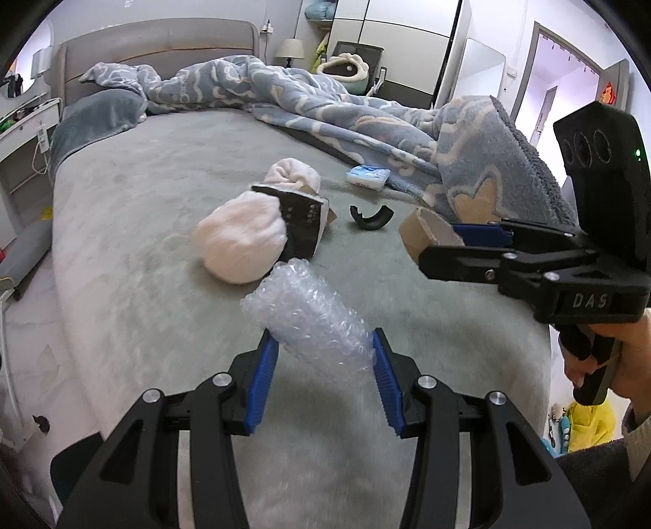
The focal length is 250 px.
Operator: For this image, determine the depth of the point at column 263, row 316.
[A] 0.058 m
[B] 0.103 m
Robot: B
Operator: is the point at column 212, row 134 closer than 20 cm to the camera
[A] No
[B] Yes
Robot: A
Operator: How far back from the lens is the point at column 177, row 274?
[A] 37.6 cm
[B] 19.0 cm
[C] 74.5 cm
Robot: B
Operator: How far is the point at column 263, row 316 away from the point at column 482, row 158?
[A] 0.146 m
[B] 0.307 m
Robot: B
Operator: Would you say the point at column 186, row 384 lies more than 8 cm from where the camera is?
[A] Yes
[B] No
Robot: A
